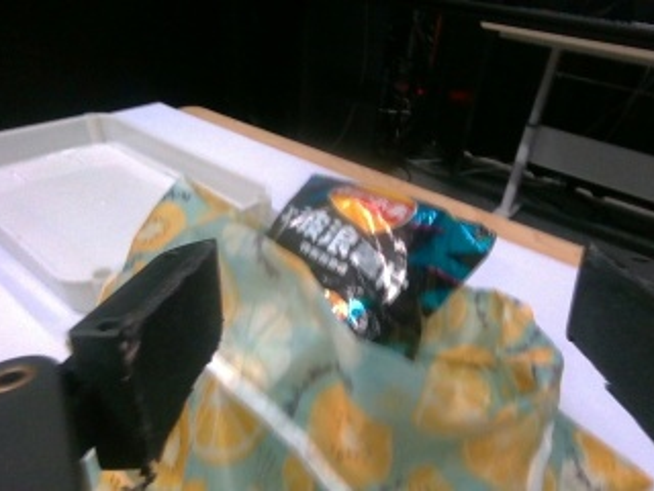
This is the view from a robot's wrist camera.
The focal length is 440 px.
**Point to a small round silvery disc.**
I can't answer that: there isn't a small round silvery disc in the photo.

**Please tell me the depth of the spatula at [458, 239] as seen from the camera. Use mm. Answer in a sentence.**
I can't answer that: there isn't a spatula in the photo.

**is the camera less than 110 millimetres away from the spot at pixel [242, 228]
(Y/N)**
N

**How far do you reckon the spot at pixel [199, 455] is from the spot at pixel [601, 205]? Use mm. Tell me briefly.**
About 2204 millimetres.

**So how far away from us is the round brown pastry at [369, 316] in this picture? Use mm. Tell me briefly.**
I don't see a round brown pastry.

